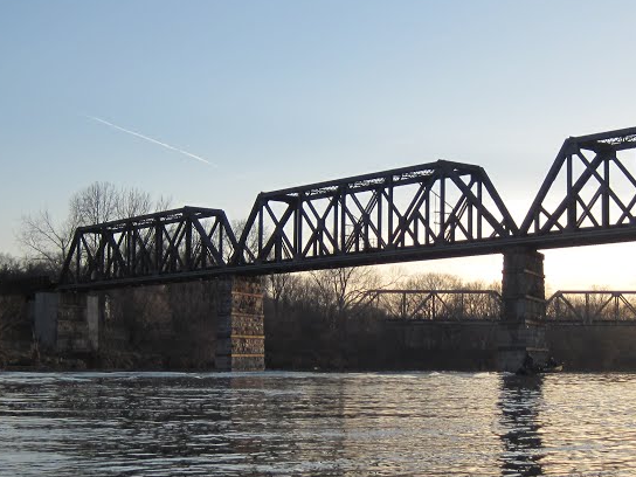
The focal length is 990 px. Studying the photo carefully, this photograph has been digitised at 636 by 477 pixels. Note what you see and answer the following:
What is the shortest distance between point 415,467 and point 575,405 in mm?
14207

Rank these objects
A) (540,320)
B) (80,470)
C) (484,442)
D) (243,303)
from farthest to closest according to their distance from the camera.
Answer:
1. (243,303)
2. (540,320)
3. (484,442)
4. (80,470)

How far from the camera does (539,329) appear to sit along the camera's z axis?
5363 cm

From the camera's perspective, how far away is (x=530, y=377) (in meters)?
51.7

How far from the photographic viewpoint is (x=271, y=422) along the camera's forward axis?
642 inches

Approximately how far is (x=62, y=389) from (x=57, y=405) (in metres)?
9.05

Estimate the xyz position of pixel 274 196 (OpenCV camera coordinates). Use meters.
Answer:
(-3.32, -3.11, 75.94)

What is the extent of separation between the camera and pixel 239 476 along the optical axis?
344 inches

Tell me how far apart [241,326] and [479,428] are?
60.0 meters

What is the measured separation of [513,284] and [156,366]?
116 ft

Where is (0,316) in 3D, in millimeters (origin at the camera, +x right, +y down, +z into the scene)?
(-20090, 4974, 63359)

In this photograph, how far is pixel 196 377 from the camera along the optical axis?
50.4 metres

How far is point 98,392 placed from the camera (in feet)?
94.3

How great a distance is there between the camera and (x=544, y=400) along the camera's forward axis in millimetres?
25098

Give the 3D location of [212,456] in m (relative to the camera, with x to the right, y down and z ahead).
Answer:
(-1.14, 2.36, 10.62)

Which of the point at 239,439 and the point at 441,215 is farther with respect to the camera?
the point at 441,215

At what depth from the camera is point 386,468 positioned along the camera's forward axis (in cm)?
937

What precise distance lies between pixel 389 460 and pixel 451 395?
18.0 m

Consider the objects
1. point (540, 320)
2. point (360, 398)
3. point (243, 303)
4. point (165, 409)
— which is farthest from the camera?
point (243, 303)

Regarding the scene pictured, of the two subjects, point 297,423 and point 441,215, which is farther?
point 441,215

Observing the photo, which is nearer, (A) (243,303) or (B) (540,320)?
(B) (540,320)

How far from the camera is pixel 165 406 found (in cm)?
2180

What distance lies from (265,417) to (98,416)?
3000mm
